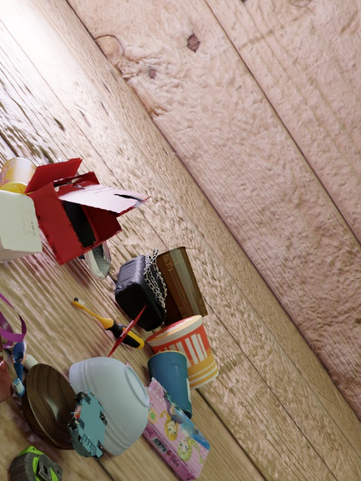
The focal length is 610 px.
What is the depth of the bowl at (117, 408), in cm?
91.2
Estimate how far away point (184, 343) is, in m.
1.206
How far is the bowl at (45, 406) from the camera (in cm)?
80.0
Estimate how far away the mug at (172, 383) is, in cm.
115.4
